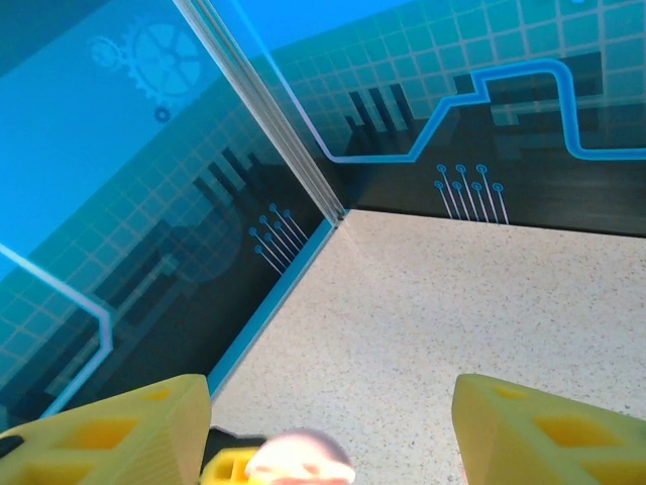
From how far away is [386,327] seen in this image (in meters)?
0.686

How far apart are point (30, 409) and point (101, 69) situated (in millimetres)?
558

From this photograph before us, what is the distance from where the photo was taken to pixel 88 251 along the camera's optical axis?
25.75 inches

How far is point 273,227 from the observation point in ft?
2.982

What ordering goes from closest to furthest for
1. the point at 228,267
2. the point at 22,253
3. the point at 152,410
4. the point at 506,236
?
the point at 152,410 → the point at 22,253 → the point at 506,236 → the point at 228,267

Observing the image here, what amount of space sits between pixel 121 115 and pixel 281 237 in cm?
41.2

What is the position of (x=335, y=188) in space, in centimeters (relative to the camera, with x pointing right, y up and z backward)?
(2.7, 14.0, -95.5)

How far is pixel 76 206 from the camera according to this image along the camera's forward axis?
0.634 m

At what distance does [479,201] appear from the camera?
0.706 metres

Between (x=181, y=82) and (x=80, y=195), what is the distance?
0.268 meters

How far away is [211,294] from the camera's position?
82.3 cm

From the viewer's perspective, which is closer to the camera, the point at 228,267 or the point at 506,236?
the point at 506,236

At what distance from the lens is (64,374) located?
65.4 centimetres

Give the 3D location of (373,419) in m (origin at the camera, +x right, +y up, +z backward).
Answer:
(0.074, -0.258, -0.587)

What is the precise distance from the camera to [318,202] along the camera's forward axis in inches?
38.50

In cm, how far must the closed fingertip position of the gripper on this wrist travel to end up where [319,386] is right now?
61.6

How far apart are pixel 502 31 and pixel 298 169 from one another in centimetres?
53.2

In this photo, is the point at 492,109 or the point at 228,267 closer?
the point at 492,109

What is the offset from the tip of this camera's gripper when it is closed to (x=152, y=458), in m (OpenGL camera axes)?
(-0.030, -0.001, 0.028)

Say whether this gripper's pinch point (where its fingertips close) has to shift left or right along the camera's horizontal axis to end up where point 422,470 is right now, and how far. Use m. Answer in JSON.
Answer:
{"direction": "right", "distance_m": 0.126}

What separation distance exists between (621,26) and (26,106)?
75.7 cm

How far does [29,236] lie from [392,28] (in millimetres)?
618

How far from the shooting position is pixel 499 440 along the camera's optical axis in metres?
0.070

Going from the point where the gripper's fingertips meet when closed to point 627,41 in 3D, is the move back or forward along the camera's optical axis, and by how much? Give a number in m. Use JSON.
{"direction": "forward", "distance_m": 0.314}

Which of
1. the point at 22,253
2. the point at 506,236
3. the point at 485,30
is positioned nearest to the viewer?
the point at 485,30

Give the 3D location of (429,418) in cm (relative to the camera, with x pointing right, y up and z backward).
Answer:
(14.6, -24.0, -54.8)

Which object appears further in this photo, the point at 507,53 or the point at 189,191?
the point at 189,191
